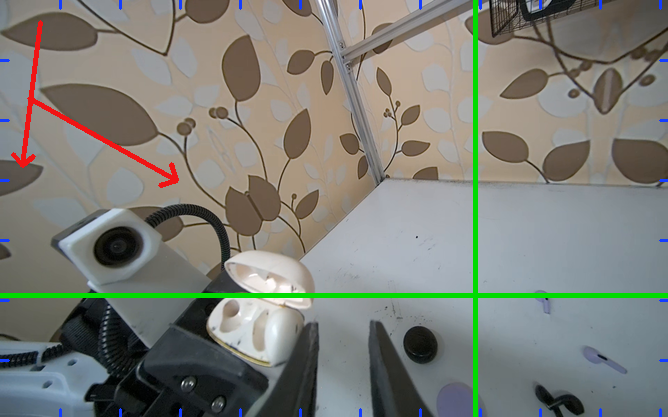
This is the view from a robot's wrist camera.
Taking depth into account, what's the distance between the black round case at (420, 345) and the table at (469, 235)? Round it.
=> 26 centimeters.
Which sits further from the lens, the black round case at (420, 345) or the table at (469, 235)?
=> The table.
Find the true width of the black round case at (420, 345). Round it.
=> 5 centimeters.
